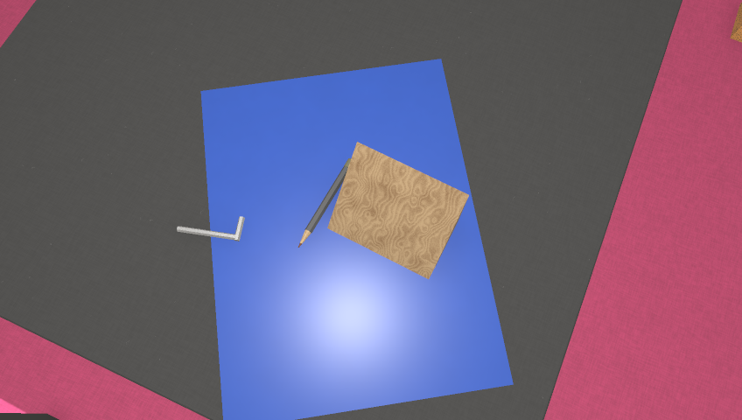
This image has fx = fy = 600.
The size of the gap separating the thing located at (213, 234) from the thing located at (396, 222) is 105 millimetres.
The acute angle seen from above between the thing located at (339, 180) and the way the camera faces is 29°.
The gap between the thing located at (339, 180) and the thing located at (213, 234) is 74 millimetres.
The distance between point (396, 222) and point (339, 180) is 101 millimetres.
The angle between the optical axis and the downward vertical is 19°.
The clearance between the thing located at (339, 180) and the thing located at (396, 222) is 11 millimetres.
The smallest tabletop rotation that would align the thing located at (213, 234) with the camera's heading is 81°.
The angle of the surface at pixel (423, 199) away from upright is 42°.
